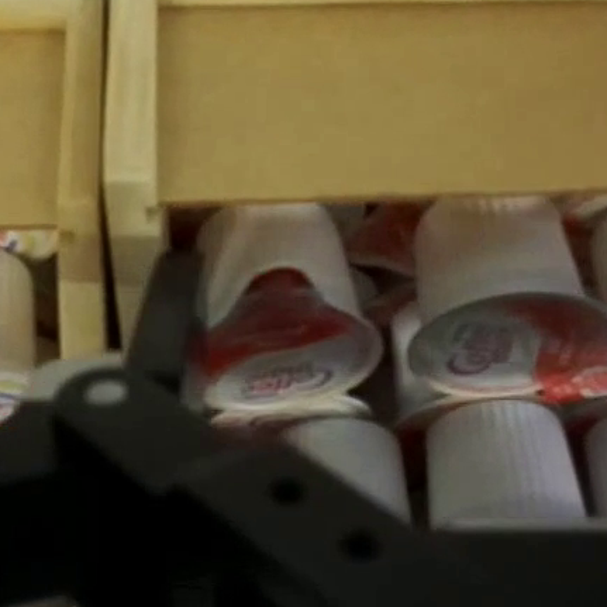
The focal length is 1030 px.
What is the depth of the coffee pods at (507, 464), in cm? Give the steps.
Physical span ≈ 2.7 cm
Edges: (427, 464), (573, 464)
Apparent span = 573 - 427 = 146 px
Depth = focal length × physical span / apparent span = 1030 × 2.7 / 146 = 19.0 cm
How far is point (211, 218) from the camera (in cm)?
16.4
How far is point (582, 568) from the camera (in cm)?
9.1
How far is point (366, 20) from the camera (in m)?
0.18
